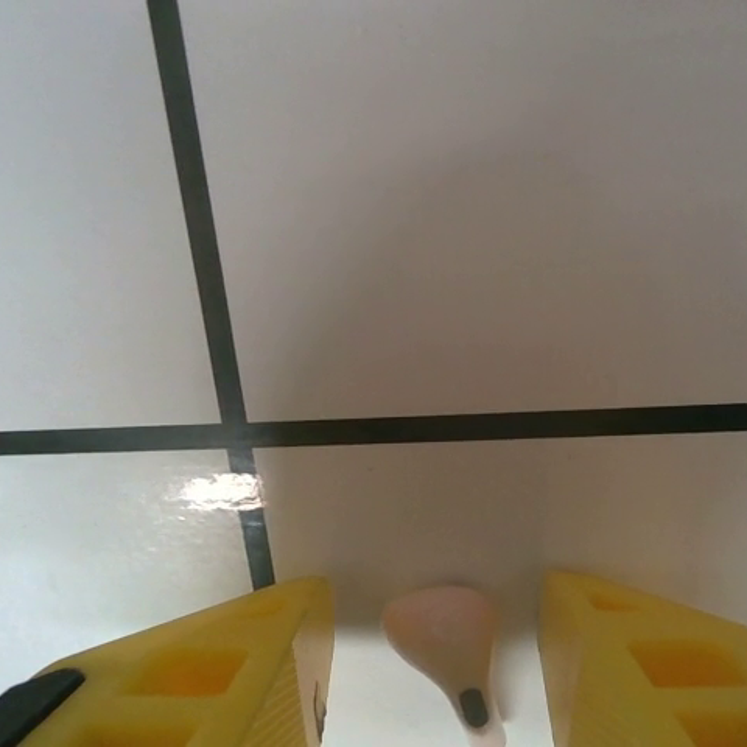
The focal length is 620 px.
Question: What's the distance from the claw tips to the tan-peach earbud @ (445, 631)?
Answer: approx. 0.004 meters

